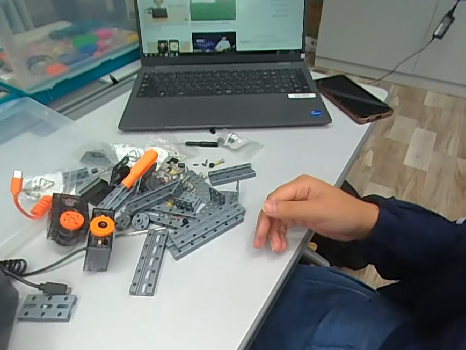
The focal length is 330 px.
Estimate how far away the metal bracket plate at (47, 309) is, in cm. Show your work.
Edges: (20, 307), (74, 307)
Real size ≈ 5.2 cm
Size in the image = 74 − 20 = 54 px
Distance from the camera = focal length × real size ÷ size in the image = 330 × 5.2 ÷ 54 = 31.8 cm
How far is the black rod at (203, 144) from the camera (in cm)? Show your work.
Edges: (184, 144), (218, 144)
Real size ≈ 5.3 cm
Size in the image = 218 − 184 = 34 px
Distance from the camera = focal length × real size ÷ size in the image = 330 × 5.3 ÷ 34 = 51.4 cm
